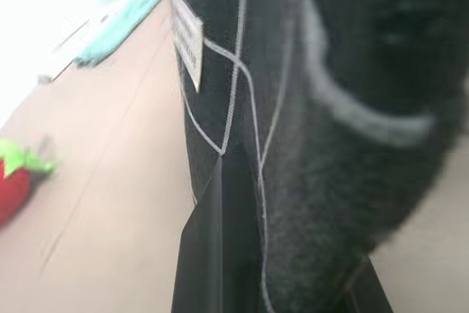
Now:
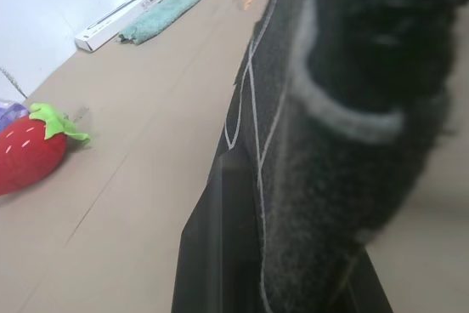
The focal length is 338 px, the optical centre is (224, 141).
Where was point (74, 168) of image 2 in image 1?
[41, 201]
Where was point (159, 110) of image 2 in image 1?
[117, 127]
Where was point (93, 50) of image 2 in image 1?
[53, 79]
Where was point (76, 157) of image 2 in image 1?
[43, 189]
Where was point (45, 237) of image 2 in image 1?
[17, 276]
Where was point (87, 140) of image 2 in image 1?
[52, 170]
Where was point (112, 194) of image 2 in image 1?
[78, 220]
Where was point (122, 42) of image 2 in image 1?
[79, 66]
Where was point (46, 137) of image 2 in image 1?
[5, 175]
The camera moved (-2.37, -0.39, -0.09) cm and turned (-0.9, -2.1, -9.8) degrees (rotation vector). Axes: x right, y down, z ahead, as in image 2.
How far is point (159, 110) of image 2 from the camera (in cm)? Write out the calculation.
In image 1: (117, 127)
Lens distortion: small
Corrected for the turn = (117, 127) rotated by (0.9, 2.1, 9.8) degrees = (135, 105)
Parallax in x = 135 − 159 = -24 px
Pixels from centre = 135 − 224 = -89 px
Depth = (focal length × move right − pixels from centre × move ahead) / parallax = (338 × (-2.37) − (-89) × (-0.09)) / (-24) = (-801.06 − 8.01) / (-24) = -809.07 / (-24) = 33.7 cm
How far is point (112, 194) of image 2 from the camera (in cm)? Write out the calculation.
In image 1: (78, 220)
Lens distortion: small
Corrected for the turn = (78, 220) rotated by (0.9, 2.1, 9.8) degrees = (82, 189)
Parallax in x = 82 − 112 = -30 px
Pixels from centre = 82 − 224 = -142 px
Depth = (focal length × move right − pixels from centre × move ahead) / parallax = (338 × (-2.37) − (-142) × (-0.09)) / (-30) = (-801.06 − 12.78) / (-30) = -813.84 / (-30) = 27.1 cm
